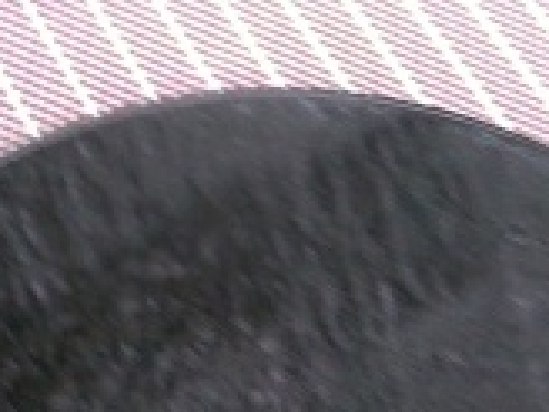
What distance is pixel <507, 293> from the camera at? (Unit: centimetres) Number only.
13.7
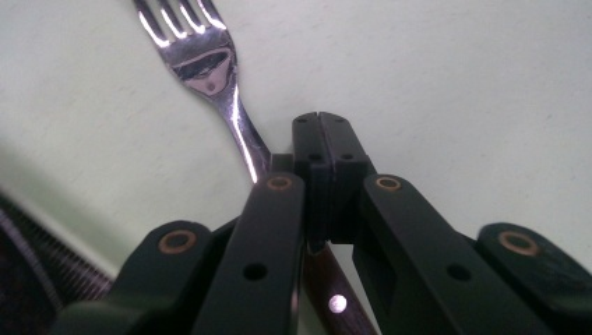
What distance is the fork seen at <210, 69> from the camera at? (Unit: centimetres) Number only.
10.5
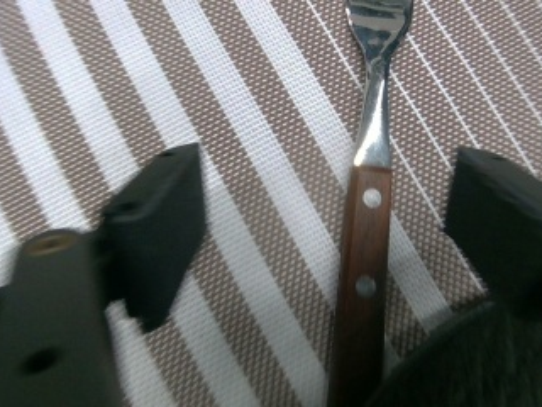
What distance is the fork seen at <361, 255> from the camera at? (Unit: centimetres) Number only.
10.0
